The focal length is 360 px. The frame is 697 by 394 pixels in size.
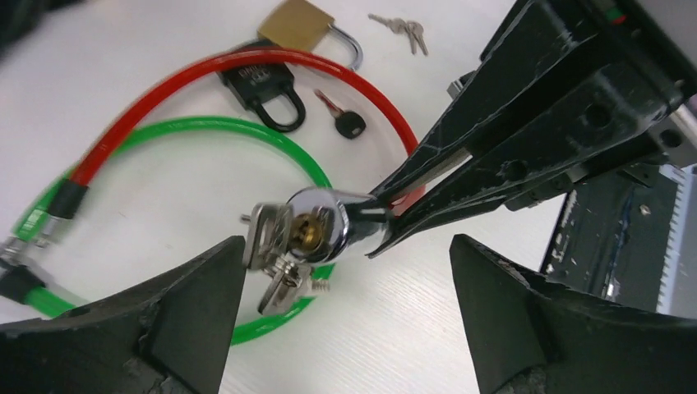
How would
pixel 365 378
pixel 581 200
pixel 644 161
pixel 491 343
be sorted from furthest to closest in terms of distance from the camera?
pixel 581 200 → pixel 365 378 → pixel 644 161 → pixel 491 343

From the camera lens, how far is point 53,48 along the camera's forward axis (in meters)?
0.307

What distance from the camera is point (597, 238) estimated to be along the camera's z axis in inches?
13.88

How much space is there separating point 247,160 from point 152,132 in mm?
77

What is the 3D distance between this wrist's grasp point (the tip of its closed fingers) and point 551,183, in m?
0.091

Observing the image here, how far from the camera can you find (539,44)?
112mm

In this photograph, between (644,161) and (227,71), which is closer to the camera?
(644,161)

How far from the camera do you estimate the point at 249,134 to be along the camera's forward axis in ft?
1.000

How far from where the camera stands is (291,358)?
0.863ft

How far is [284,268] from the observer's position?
0.374 feet

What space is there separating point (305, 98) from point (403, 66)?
0.379ft

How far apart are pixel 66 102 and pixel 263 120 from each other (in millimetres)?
162

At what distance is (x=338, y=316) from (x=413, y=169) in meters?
0.169

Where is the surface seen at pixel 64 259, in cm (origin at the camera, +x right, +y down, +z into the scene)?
(-21.0, 4.5, 25.5)

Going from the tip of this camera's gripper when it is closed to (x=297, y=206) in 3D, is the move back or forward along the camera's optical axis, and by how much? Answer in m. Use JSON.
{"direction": "back", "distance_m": 0.033}

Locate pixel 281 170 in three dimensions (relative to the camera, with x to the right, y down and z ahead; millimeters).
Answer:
(-64, -24, 312)

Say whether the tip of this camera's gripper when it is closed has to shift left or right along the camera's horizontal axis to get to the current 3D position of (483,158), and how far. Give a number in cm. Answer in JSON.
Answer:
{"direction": "right", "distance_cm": 5.3}

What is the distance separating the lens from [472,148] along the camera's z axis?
0.473ft

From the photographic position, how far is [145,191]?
282 millimetres

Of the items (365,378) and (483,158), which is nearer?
(483,158)

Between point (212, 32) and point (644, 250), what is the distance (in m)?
0.485

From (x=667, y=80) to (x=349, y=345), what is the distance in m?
0.246

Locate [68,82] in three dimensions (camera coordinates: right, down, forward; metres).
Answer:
(-0.243, -0.099, 0.300)

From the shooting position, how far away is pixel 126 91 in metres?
0.308

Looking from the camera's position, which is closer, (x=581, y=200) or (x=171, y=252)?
(x=171, y=252)

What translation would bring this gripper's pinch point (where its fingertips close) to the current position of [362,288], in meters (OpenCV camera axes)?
(0.009, 0.056, 0.142)

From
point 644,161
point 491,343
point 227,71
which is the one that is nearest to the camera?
point 491,343
